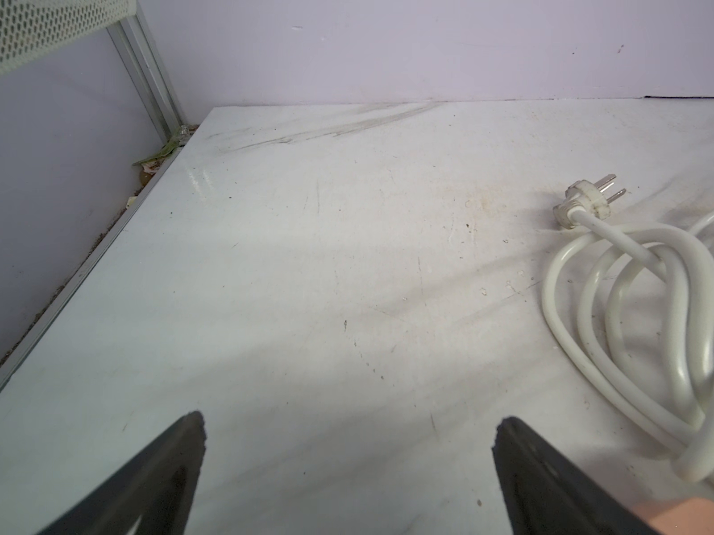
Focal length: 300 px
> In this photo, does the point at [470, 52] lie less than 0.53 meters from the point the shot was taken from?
Yes.
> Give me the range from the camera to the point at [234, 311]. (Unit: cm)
20.3 centimeters.
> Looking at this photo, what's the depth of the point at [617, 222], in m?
0.243 meters.
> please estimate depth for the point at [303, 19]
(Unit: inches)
12.9 inches.
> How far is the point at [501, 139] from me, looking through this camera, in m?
0.328 meters.
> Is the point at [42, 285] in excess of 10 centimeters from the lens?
Yes.
